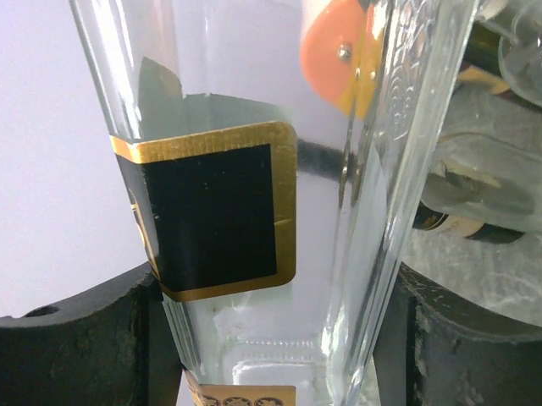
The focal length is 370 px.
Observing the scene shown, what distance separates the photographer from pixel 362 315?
10.1cm

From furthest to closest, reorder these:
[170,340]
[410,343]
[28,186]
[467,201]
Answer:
1. [28,186]
2. [467,201]
3. [170,340]
4. [410,343]

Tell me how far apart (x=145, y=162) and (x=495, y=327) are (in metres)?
0.07

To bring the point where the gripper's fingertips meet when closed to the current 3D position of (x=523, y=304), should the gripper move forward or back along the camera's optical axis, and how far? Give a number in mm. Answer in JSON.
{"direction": "forward", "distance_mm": 218}

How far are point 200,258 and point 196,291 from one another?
0.037 feet

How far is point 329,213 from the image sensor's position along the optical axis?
0.08 m

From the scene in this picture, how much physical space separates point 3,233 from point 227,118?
585 mm

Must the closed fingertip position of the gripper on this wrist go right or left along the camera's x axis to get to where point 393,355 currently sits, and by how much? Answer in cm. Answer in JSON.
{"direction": "right", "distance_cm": 2.8}

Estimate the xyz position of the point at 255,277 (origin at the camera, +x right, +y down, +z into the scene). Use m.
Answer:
(-0.003, 0.017, 0.085)

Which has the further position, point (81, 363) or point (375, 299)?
point (375, 299)

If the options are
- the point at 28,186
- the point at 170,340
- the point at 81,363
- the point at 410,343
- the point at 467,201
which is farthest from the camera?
the point at 28,186

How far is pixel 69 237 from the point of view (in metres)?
0.54

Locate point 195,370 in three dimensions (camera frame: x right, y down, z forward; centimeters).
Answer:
(-2.2, 5.0, 11.1)

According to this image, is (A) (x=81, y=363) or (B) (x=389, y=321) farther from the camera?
(B) (x=389, y=321)

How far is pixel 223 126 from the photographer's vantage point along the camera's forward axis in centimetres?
6.7

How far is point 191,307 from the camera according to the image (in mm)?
93

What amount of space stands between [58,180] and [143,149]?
1.810 ft

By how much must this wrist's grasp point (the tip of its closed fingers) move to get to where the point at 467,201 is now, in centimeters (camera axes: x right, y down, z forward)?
(13.7, -1.9, 10.6)

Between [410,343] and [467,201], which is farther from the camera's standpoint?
[467,201]

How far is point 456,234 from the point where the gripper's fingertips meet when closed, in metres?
0.29

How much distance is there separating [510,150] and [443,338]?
0.24 metres

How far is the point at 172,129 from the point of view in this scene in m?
0.07

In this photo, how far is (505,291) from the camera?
38.9cm

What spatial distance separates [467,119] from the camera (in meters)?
0.49

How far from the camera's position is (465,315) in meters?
0.07

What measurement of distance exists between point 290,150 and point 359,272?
0.04 meters

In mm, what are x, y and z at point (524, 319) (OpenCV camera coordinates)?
(268, 123, 363)
